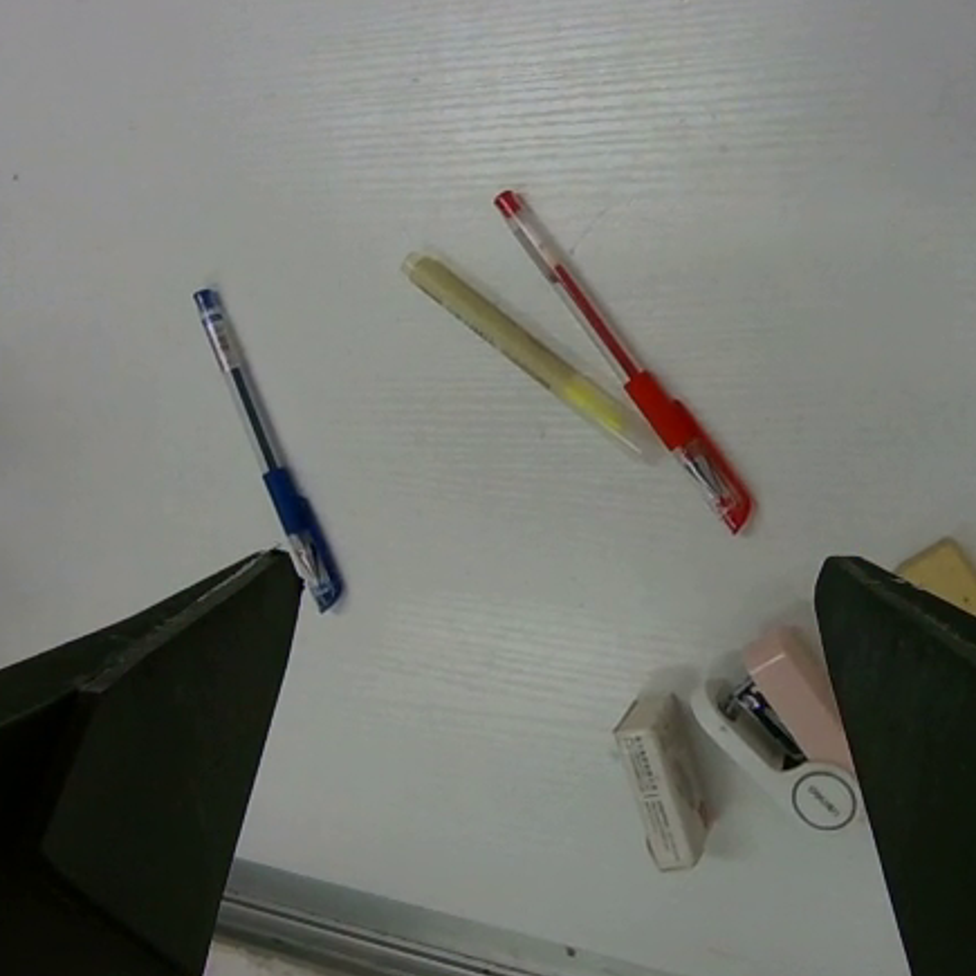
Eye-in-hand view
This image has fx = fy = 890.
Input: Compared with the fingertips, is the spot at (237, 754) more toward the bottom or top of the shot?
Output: bottom
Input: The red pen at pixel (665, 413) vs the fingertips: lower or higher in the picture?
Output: higher
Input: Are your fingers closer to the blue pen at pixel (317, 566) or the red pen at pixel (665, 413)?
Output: the red pen
